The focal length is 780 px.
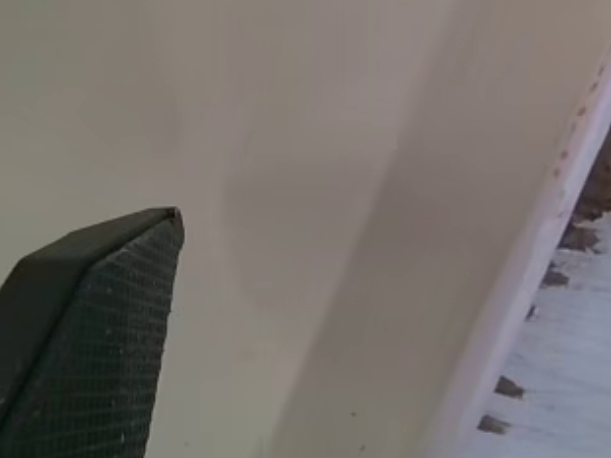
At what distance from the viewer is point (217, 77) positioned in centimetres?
11.9

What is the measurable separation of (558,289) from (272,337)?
0.044m

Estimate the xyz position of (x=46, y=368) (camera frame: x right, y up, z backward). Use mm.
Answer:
(-21, -11, -67)

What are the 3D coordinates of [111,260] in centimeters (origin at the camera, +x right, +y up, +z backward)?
(-1.9, -0.3, -8.1)

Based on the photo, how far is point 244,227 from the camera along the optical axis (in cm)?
12.1

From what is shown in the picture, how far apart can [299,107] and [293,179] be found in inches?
0.44

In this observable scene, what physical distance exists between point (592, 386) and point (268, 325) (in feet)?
0.163

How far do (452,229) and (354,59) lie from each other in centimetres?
2.9

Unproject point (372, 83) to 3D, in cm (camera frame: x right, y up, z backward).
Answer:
(1.0, 2.2, -11.5)

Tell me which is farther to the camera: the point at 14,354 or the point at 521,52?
the point at 521,52

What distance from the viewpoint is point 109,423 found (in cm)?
7.9

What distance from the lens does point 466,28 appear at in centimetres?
11.1

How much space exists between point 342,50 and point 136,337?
2.08 inches

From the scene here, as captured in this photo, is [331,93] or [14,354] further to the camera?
[331,93]

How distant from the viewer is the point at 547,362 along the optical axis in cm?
11.3

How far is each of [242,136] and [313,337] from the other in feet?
0.107

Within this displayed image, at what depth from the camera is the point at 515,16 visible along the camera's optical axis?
10.9cm

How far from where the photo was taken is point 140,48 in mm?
120

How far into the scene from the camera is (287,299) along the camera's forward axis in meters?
0.122

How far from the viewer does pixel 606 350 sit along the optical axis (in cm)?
11.1
